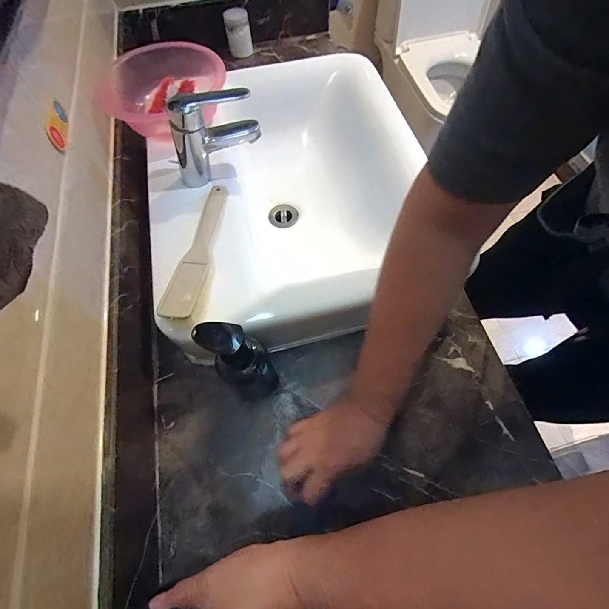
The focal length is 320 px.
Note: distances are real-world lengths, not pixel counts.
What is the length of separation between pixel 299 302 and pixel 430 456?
10.40 inches

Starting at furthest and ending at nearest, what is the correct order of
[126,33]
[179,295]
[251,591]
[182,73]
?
[126,33] > [182,73] > [179,295] > [251,591]

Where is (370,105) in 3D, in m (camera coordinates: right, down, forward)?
(0.131, -0.396, 0.640)

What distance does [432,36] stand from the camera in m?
1.209

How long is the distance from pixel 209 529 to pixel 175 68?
0.712 metres

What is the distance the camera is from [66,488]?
0.292 meters

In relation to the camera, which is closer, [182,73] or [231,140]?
[231,140]

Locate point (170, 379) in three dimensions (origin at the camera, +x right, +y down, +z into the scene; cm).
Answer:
(-19.5, 10.9, 46.9)

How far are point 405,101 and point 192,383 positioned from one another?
1407mm

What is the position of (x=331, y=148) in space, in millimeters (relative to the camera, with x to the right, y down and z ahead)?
(56, -318, 657)

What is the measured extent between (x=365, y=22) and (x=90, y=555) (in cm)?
172.6

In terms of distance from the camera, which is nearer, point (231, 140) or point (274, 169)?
point (231, 140)

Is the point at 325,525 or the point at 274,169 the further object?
the point at 274,169

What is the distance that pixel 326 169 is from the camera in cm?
66.6

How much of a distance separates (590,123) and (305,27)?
2.928ft

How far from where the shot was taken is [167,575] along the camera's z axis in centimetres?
36.8

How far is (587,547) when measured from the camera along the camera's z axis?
0.185 metres

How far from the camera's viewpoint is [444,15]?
1165mm

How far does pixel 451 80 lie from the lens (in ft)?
4.214

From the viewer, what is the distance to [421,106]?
1.337 m

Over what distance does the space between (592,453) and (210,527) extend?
1181 mm

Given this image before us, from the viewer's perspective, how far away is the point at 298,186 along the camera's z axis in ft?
2.164

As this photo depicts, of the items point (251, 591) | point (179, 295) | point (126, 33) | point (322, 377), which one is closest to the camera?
point (251, 591)
